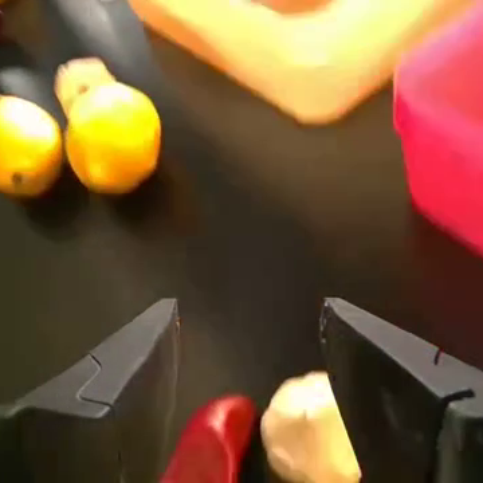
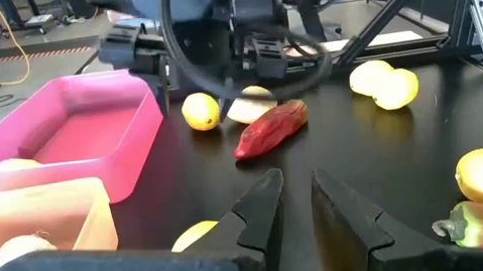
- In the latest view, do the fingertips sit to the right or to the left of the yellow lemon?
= left
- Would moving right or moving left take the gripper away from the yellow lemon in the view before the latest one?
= right
